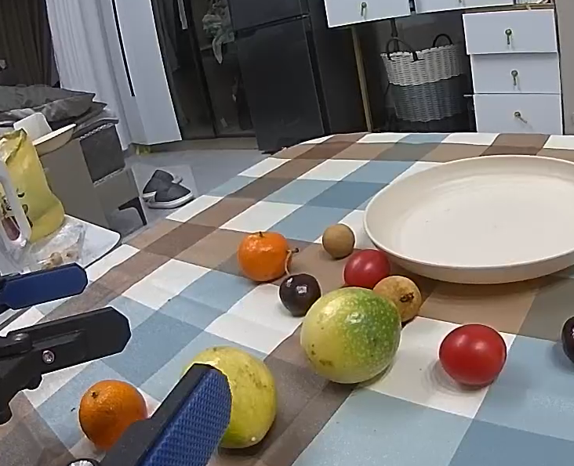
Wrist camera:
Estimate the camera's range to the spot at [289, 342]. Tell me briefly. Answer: 0.31 m.
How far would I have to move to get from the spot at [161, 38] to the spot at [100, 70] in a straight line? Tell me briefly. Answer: I'd say 0.84 m.
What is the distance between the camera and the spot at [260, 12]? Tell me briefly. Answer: 2.35 m, roughly.
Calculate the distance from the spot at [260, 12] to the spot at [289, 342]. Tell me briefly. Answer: Looks like 2.38 m.
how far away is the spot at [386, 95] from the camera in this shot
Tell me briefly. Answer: I'd say 2.26 m.
